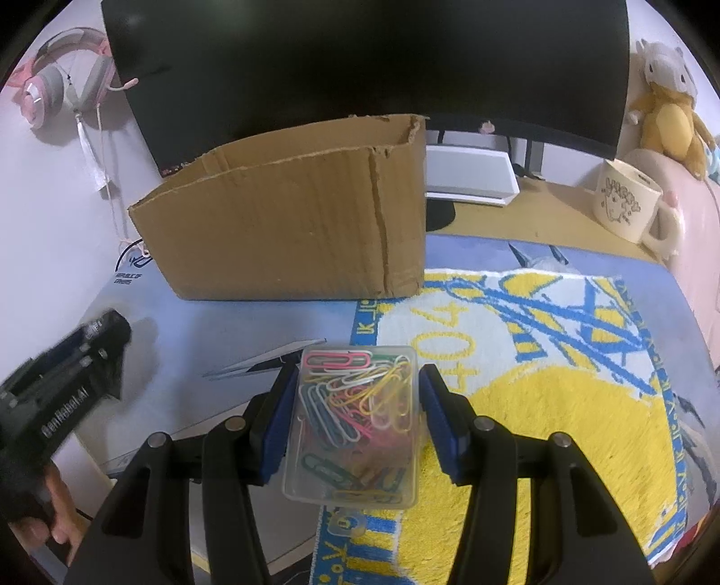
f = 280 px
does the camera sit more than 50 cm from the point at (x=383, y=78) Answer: nope
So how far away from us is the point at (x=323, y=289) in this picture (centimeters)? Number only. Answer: 18.8
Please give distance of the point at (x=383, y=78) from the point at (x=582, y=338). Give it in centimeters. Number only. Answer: 27.4
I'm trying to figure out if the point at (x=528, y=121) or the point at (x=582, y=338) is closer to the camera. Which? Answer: point at (x=582, y=338)
